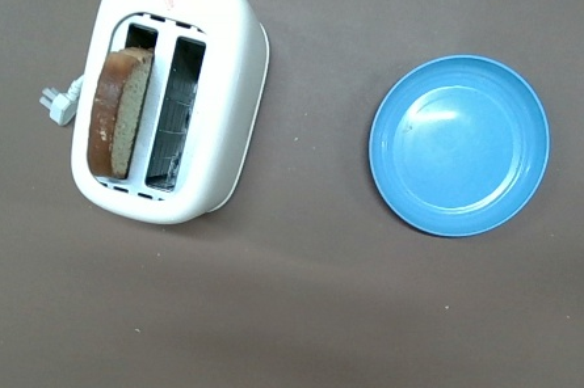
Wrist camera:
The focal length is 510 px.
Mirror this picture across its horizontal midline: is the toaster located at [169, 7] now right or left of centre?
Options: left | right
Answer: left
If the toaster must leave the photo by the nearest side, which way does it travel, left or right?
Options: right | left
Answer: left
